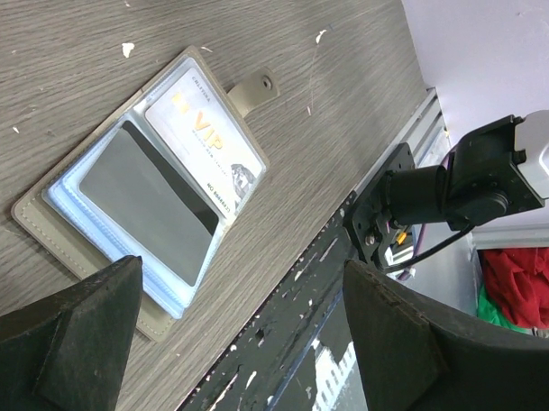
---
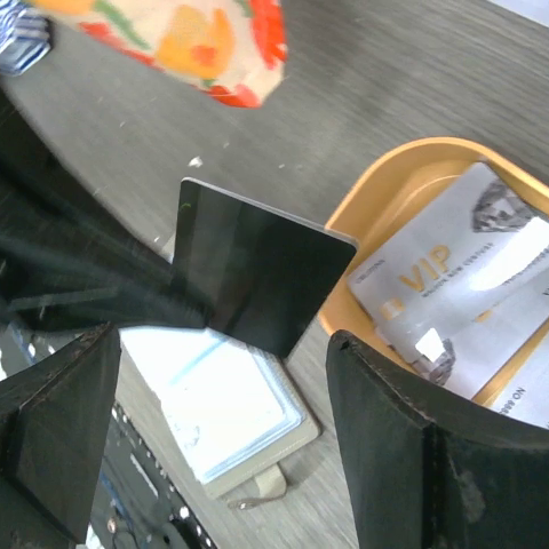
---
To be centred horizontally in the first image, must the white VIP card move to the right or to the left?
right
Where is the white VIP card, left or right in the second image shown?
right
